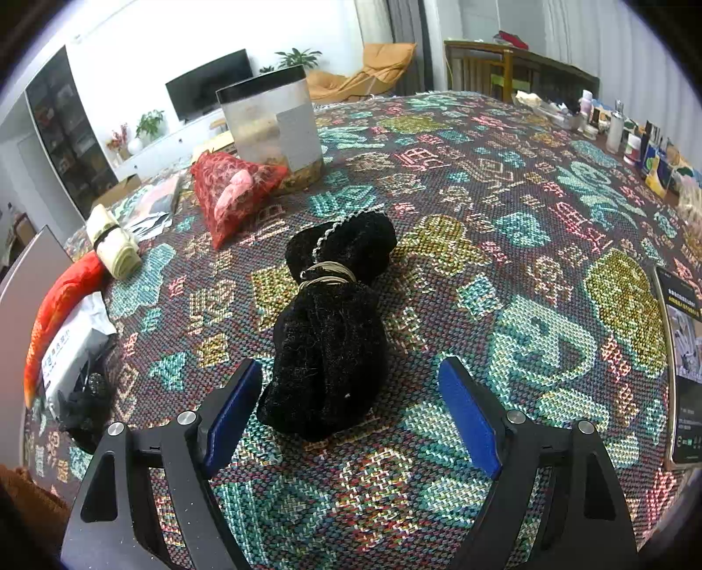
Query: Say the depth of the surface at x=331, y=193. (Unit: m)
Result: 0.223 m
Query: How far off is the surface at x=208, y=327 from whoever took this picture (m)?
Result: 0.152 m
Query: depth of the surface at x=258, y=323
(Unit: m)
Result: 0.147 m
